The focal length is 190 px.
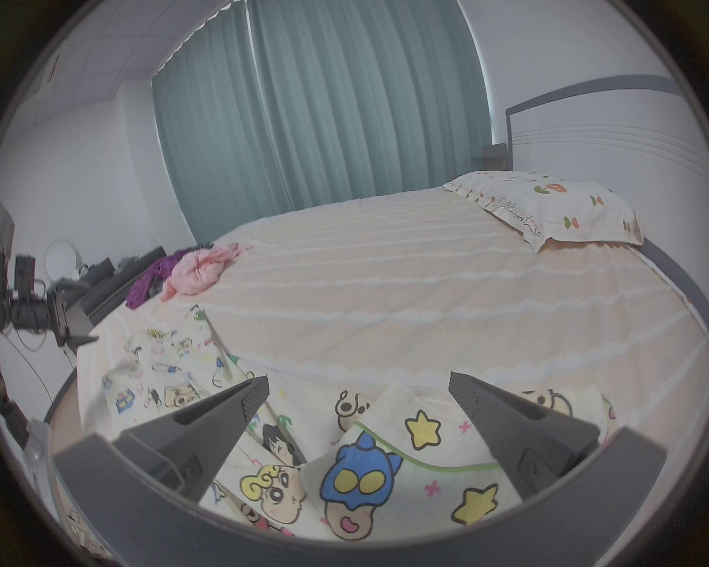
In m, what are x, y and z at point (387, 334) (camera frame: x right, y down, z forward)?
(0.035, 0.052, 0.190)

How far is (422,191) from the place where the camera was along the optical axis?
0.94 meters

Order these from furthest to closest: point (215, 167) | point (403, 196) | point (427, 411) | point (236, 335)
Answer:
point (215, 167)
point (403, 196)
point (236, 335)
point (427, 411)

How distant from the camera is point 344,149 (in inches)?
48.84

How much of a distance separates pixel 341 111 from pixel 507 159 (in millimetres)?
1145

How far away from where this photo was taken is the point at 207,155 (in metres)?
1.37

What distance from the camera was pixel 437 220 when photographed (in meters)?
0.48

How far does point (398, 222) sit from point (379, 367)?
453 millimetres

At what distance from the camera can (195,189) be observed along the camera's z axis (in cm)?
160.3

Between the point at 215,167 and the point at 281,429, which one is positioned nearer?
the point at 281,429

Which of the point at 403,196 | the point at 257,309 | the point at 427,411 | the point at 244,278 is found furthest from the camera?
the point at 403,196

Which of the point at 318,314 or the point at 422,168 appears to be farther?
the point at 422,168

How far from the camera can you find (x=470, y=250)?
1.002 ft

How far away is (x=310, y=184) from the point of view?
1437 millimetres

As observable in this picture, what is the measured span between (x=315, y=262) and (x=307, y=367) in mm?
258

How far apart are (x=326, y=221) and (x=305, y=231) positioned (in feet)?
0.35

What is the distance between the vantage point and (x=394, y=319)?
0.680 ft

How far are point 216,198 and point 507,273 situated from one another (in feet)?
7.67

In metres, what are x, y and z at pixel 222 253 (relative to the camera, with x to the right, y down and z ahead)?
(-0.422, -0.098, 0.532)

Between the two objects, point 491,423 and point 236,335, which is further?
point 236,335

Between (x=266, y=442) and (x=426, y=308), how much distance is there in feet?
0.67

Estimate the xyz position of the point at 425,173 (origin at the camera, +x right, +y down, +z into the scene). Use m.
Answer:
(0.528, -0.813, 1.234)

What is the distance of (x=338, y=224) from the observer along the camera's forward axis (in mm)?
638
